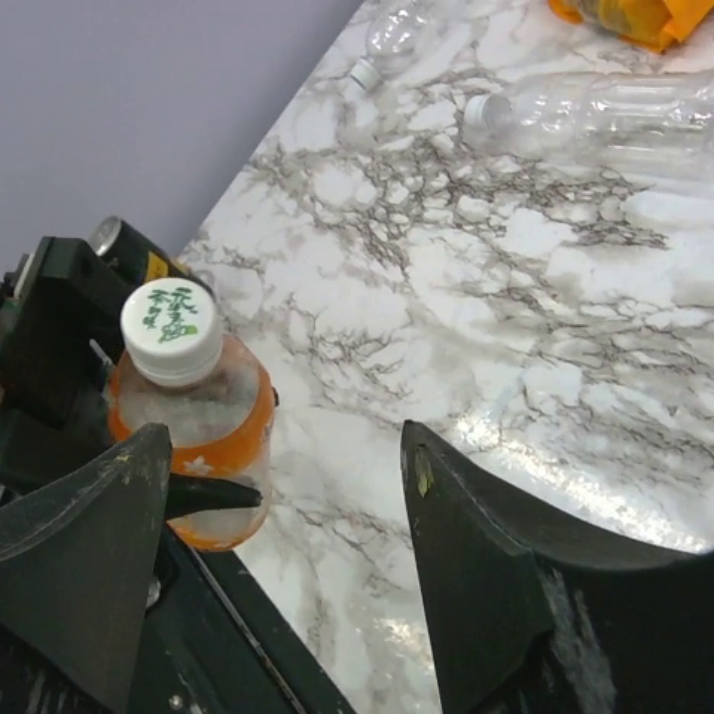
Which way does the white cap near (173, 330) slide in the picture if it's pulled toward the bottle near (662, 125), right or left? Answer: right
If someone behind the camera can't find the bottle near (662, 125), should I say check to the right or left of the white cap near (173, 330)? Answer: right
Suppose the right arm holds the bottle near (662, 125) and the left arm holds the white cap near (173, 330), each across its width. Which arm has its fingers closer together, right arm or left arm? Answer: left arm
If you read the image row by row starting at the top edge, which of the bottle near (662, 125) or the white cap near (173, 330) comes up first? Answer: the bottle
